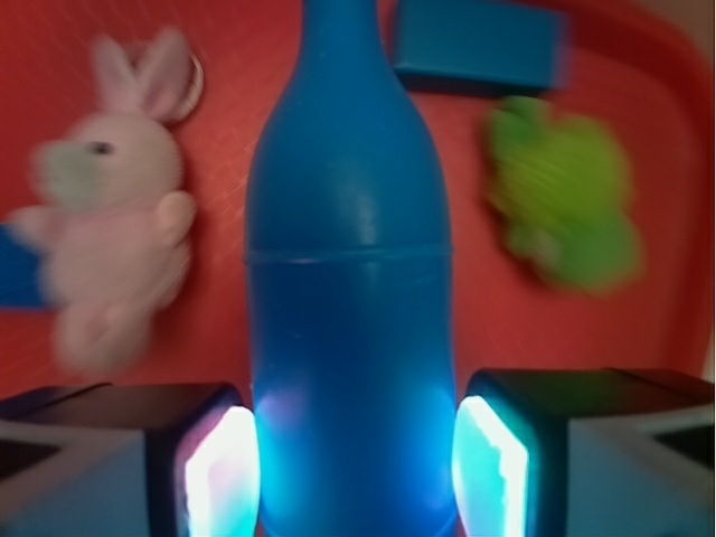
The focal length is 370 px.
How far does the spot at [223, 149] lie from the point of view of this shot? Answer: about 12.6 centimetres
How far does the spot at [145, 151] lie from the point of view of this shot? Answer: about 10.7 centimetres
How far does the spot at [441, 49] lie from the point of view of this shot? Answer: about 12.1 centimetres
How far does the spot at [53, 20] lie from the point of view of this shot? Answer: about 11.2 centimetres
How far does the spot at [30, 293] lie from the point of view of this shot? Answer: about 11.0 centimetres
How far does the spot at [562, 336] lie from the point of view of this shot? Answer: about 15.2 centimetres
